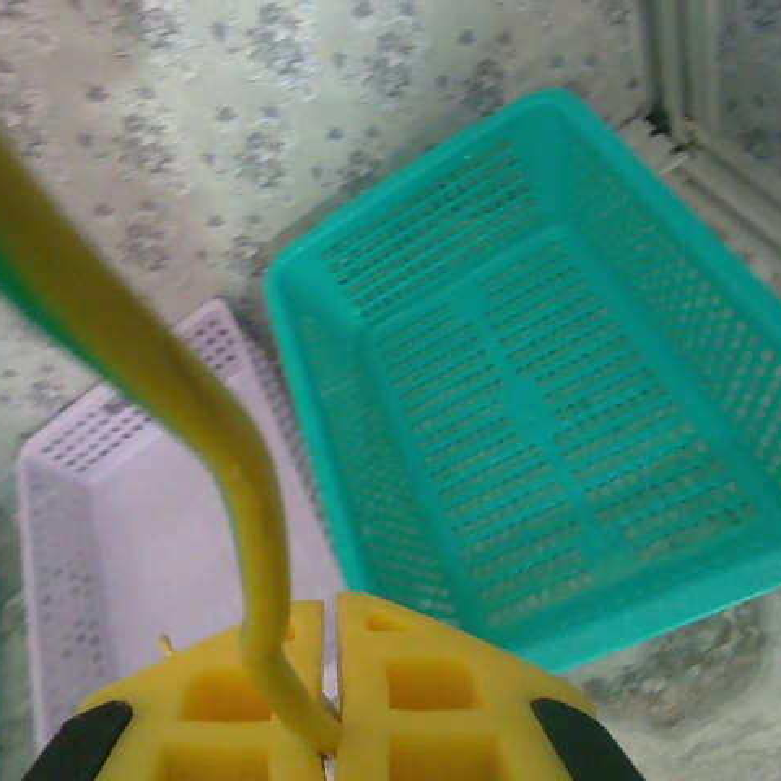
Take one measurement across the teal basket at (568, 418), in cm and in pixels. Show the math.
Physical span ≈ 26.0 cm
Edge pixels: (318, 476), (771, 294)
Span in the image = √((771 − 318)² + (476 − 294)²) = 488 px
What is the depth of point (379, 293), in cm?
54.1
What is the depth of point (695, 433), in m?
0.394
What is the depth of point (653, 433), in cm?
40.7
